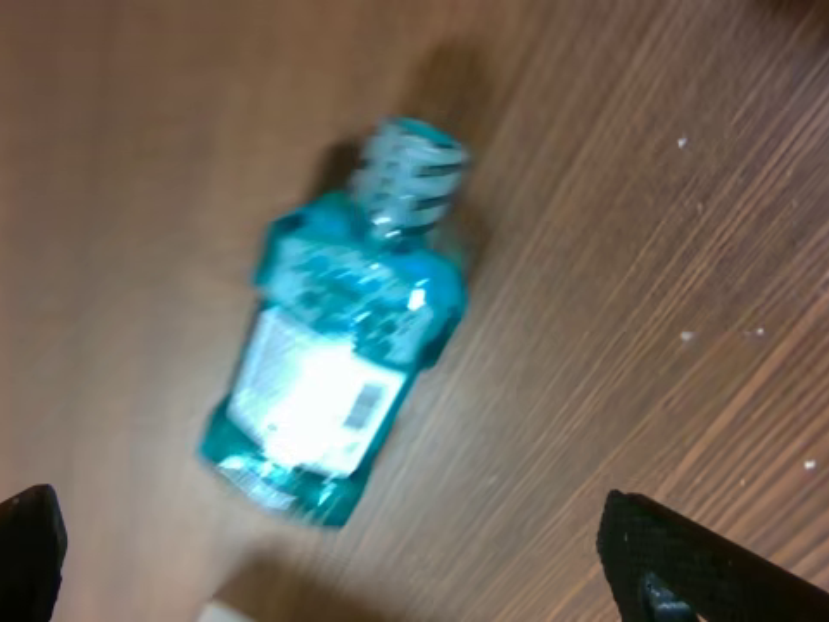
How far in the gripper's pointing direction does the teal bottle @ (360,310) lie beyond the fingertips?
~3.9in
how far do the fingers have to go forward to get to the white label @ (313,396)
~4.1in
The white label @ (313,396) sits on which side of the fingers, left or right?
left
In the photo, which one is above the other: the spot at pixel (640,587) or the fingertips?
the fingertips
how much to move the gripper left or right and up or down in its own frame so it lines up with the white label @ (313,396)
left 0.5in; down 1.8in
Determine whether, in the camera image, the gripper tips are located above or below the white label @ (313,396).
below
